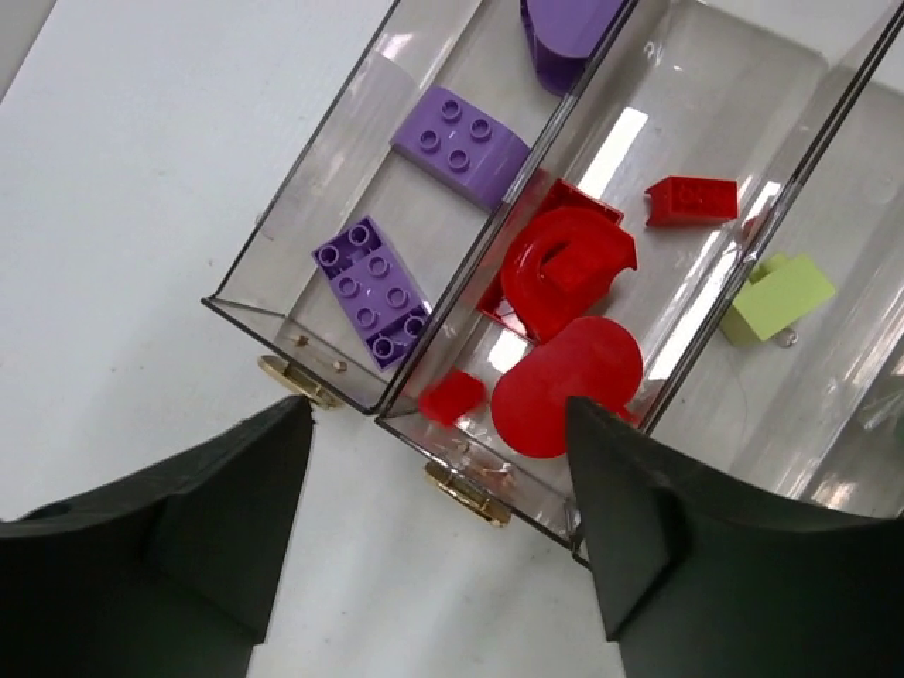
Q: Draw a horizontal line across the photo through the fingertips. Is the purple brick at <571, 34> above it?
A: Yes
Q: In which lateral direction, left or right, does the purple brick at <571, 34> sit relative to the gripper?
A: Right
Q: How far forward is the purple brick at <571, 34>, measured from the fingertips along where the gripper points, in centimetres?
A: 15.3 centimetres
